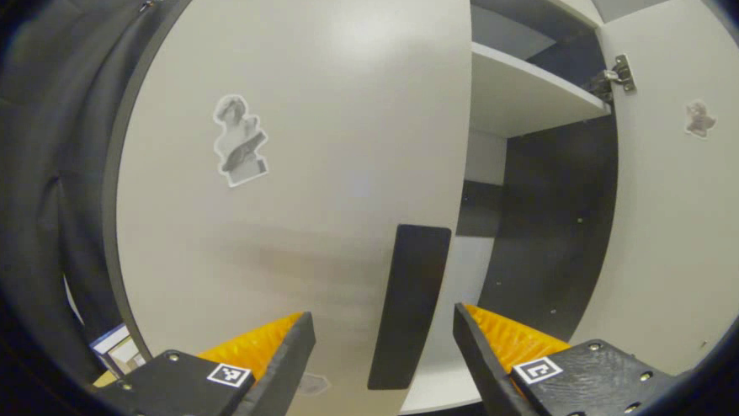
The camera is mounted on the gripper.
The spot at pixel (496, 343) lies at roughly 9.7 centimeters from the camera.
The photo places the spot at pixel (204, 347) at a depth of 15.8 centimeters.
From where the picture was taken, the spot at pixel (406, 13) is about 15.8 centimeters away.
The real-world distance between the spot at pixel (268, 139) and the spot at pixel (329, 18) is approximately 11.3 centimeters.
The spot at pixel (443, 81) and the spot at pixel (496, 343) are 18.7 centimeters apart.
The spot at pixel (443, 81) appears at a camera distance of 16.8 centimeters.
